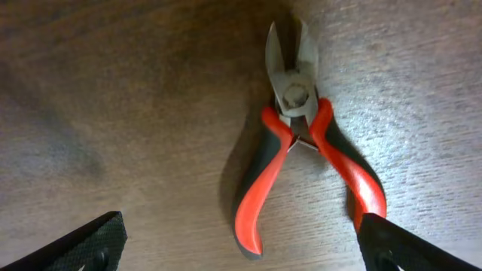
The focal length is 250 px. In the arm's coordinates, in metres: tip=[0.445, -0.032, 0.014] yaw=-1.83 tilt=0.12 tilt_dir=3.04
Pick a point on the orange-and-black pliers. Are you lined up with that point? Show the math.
Orange-and-black pliers: pixel (298, 102)
Going straight down, the gripper lands at: (238, 204)
Offset right in the picture ≈ 0.019 m
Offset up in the picture ≈ 0.046 m
Picture right, in the arm's axes = (cos(yaw), sin(yaw)) = (cos(-1.83), sin(-1.83)) = (-0.256, -0.967)
Picture up, in the arm's axes = (-sin(yaw), cos(yaw)) = (0.967, -0.256)
Move = offset right · picture right + offset up · picture up = 0.019 · (-0.256, -0.967) + 0.046 · (0.967, -0.256) = (0.040, -0.030) m
Goal = tip + move = (0.445, -0.032) + (0.040, -0.030) = (0.485, -0.062) m
Length of the move = √(0.040² + (-0.030)²) = 0.050 m
Lined up (within 0.02 m)? 0.050 ≥ 0.02, so no
